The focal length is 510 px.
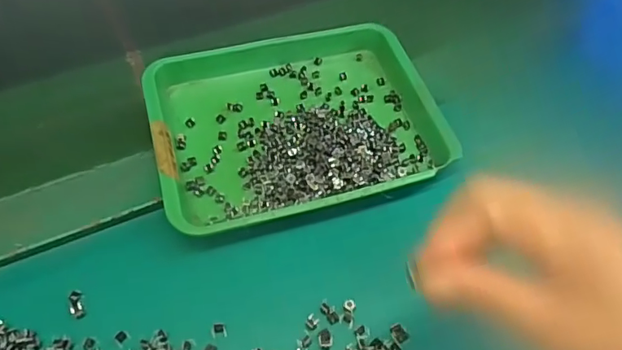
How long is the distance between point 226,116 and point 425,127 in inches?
6.24

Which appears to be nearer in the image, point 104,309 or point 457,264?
point 457,264

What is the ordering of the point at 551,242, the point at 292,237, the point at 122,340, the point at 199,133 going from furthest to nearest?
the point at 199,133, the point at 292,237, the point at 122,340, the point at 551,242

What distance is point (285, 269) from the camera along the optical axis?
1.079ft

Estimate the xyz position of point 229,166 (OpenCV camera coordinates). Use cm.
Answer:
(-6.1, -0.6, 38.3)

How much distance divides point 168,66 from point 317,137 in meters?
0.137

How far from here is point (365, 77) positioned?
44.4 centimetres

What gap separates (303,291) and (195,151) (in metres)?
0.141

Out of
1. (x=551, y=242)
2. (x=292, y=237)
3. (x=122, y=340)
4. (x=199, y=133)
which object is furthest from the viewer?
(x=199, y=133)

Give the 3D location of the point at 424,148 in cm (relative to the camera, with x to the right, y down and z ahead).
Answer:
(8.9, -2.1, 40.1)

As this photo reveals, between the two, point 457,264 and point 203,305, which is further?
point 203,305

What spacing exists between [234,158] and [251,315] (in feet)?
0.408

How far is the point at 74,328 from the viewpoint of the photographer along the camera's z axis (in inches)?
12.26

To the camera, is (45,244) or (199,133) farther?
(199,133)

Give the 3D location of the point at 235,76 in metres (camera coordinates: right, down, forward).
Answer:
(-0.064, -0.084, 0.432)

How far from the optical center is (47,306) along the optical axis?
32.1 cm

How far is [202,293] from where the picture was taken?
0.322 m

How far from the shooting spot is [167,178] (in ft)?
1.156

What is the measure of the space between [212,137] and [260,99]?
5.3 centimetres

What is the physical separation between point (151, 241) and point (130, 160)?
98 millimetres

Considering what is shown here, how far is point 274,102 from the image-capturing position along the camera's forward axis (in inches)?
16.41

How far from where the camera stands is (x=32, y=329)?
0.310 metres

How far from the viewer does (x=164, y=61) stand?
0.416 m
